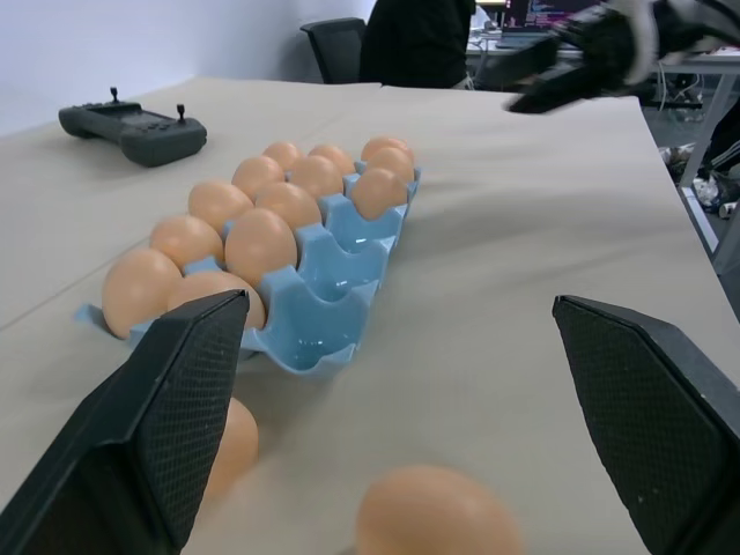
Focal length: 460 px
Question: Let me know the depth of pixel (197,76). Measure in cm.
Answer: The distance between the lens and pixel (197,76) is 89.4 centimetres.

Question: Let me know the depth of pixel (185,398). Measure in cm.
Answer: The distance between the lens and pixel (185,398) is 6.9 centimetres.

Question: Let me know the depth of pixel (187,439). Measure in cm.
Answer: The distance between the lens and pixel (187,439) is 7.0 centimetres.

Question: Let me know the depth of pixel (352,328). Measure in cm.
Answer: The distance between the lens and pixel (352,328) is 22.7 centimetres.

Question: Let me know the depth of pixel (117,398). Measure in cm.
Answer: The distance between the lens and pixel (117,398) is 6.2 centimetres.

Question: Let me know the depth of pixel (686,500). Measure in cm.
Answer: The distance between the lens and pixel (686,500) is 6.2 centimetres.

